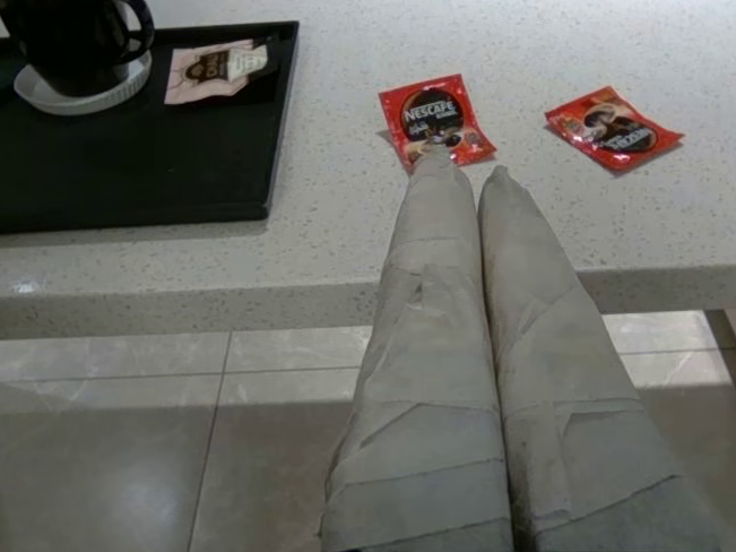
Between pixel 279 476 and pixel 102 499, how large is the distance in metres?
0.307

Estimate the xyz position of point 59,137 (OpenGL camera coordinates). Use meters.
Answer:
(-0.227, 0.103, -0.550)

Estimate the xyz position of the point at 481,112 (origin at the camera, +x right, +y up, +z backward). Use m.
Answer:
(0.086, 0.122, -0.534)

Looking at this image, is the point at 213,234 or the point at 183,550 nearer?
the point at 213,234

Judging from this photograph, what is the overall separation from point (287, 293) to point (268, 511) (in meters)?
0.926

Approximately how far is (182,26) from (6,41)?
0.148m

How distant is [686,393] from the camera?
1337mm

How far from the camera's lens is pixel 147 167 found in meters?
0.513

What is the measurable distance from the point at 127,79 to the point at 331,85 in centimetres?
16.3

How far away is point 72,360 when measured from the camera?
4.959ft

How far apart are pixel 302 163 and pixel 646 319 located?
1156 mm

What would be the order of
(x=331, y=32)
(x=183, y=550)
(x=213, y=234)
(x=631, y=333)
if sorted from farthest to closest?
(x=631, y=333), (x=183, y=550), (x=331, y=32), (x=213, y=234)

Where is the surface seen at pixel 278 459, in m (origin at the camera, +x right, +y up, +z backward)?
(-0.155, -0.326, -1.322)

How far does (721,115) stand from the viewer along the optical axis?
19.94 inches

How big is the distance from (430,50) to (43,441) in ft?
3.732

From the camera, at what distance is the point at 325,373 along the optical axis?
1.435m

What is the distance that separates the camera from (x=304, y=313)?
43.8cm

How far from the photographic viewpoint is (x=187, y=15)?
2.241ft

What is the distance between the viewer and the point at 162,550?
1.233 m

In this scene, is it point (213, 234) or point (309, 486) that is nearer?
point (213, 234)

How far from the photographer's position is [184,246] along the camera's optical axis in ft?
1.500

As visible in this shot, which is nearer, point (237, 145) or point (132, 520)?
point (237, 145)

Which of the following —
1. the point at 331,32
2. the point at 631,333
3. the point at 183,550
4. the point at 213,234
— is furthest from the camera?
the point at 631,333
